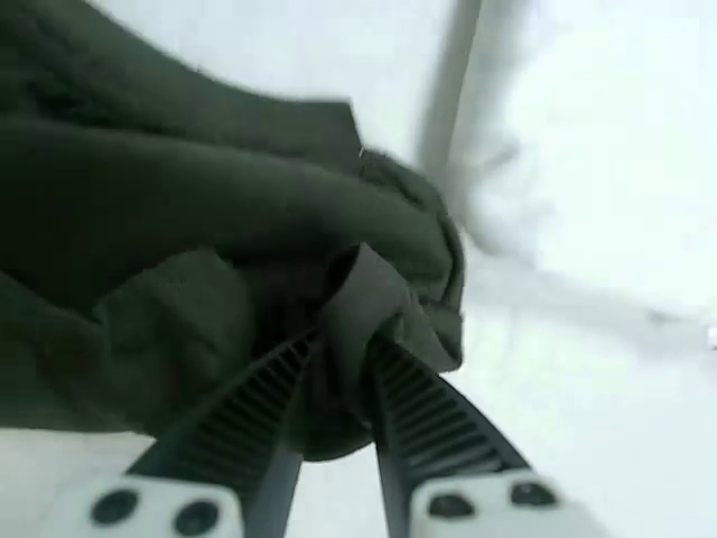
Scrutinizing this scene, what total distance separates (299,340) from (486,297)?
6.5cm

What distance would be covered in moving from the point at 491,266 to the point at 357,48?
0.253ft

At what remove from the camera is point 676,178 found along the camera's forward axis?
0.477 feet

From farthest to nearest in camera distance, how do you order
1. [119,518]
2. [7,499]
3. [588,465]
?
[588,465] → [7,499] → [119,518]

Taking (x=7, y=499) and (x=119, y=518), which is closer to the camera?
(x=119, y=518)

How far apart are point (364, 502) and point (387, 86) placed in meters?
0.12

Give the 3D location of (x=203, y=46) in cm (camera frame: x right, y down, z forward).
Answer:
(-4.7, -6.3, 14.3)

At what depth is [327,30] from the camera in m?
0.15

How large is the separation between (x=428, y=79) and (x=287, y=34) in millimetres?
43

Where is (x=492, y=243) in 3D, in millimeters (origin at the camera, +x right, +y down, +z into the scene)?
(33, -7, 135)

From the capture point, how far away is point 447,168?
14.5 cm

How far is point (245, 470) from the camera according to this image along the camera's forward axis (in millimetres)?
83

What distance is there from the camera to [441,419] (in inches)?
3.80

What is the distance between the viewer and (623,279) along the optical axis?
0.464 ft

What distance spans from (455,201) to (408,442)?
0.238 ft

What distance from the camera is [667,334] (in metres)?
0.17

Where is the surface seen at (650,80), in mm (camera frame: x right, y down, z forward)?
(83, -56, 150)

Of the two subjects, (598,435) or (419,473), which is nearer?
(419,473)

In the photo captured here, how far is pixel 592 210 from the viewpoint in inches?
5.35

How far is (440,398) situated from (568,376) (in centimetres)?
7.9

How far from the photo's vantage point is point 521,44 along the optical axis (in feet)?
0.45

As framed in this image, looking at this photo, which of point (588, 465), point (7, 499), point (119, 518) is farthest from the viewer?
point (588, 465)
